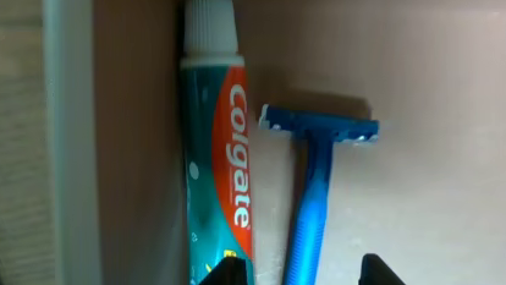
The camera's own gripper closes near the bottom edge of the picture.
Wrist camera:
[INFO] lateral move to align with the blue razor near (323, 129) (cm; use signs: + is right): 1.2
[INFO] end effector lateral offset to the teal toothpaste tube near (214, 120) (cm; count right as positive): -2.3
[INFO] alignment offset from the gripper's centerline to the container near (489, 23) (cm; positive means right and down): [7.6, -4.4]
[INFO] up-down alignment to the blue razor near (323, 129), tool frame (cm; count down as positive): -1.2
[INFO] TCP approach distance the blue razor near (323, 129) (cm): 5.8
